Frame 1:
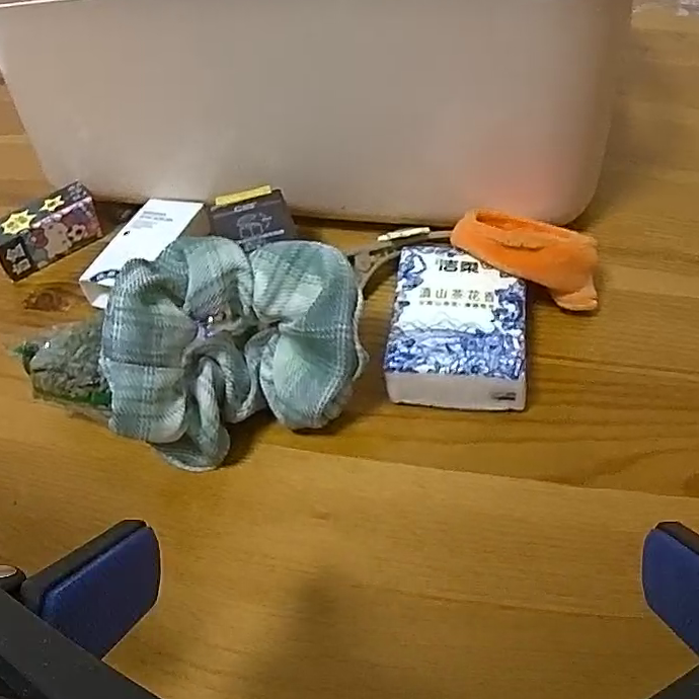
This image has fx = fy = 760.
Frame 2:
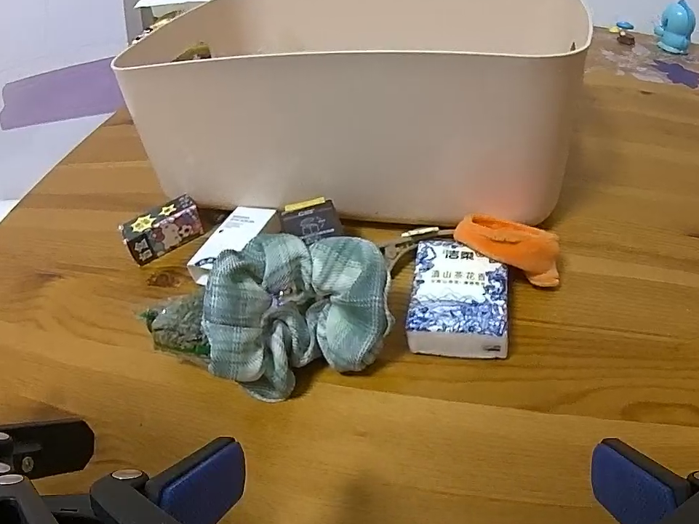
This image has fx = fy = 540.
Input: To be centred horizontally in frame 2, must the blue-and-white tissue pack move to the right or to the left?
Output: Left
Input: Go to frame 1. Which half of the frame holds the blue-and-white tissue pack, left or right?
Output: Right
